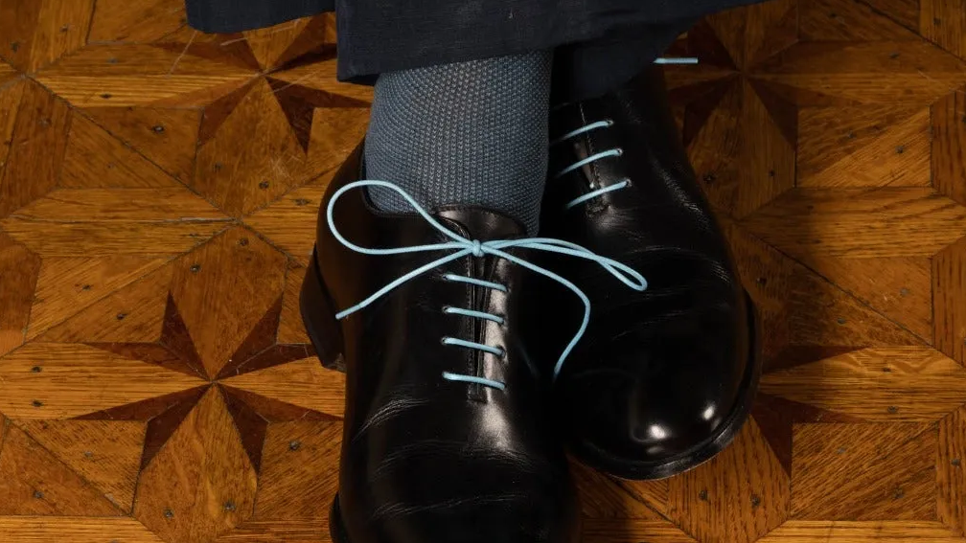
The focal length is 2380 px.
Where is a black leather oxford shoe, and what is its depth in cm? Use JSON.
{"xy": [447, 432], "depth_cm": 105.2}
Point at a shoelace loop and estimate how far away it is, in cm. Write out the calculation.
Pixel: (476, 251)
Edge pixels: (328, 223), (642, 288)
Size in the image = sqrt((642 - 328)^2 + (288 - 223)^2) = 321 px
Actual size ≈ 14.4 cm
Distance from the camera = focal length * actual size / size in the image = 2380 * 14.4 / 321 = 106.8 cm
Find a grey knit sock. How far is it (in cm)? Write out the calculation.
Pixel: (462, 135)
Edge pixels: (364, 147), (547, 126)
Size in the image = sqrt((547 - 364)^2 + (147 - 126)^2) = 184 px
Actual size ≈ 8.4 cm
Distance from the camera = focal length * actual size / size in the image = 2380 * 8.4 / 184 = 108.7 cm
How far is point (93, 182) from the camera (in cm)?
125.8
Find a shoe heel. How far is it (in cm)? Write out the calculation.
Pixel: (321, 320)
Edge pixels: (310, 254), (334, 368)
Size in the image = sqrt((334 - 310)^2 + (368 - 254)^2) = 116 px
Actual size ≈ 5.6 cm
Distance from the camera = focal length * actual size / size in the image = 2380 * 5.6 / 116 = 114.9 cm
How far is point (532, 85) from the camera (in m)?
1.090
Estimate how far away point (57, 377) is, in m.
1.185
